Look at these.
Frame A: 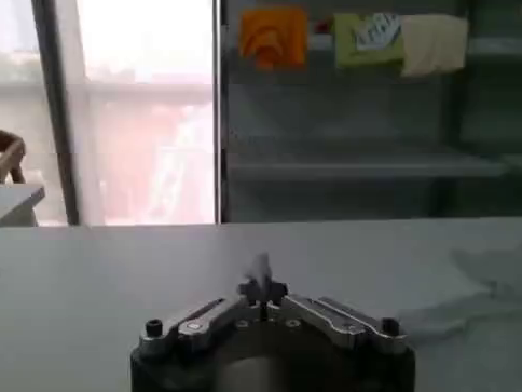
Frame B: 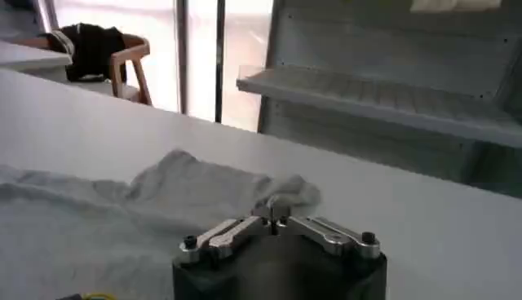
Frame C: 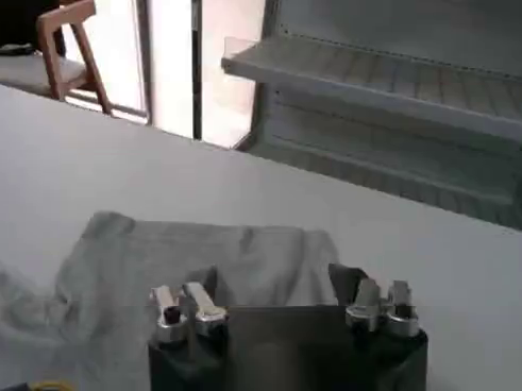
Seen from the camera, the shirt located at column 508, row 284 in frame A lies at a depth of 404 mm.
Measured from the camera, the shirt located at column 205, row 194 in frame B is 253 mm away.
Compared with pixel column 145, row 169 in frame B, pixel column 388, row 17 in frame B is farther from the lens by 741 mm.
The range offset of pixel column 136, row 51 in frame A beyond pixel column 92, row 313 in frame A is 1115 mm.
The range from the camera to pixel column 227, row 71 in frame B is 1609 mm.
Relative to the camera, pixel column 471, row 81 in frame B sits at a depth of 1005 mm.
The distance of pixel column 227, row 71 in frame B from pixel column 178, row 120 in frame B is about 1279 mm.
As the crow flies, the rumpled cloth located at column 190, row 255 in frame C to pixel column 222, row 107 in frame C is 1462 mm.
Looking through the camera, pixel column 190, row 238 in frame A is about 479 mm away.
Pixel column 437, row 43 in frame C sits 1014 mm from the camera.
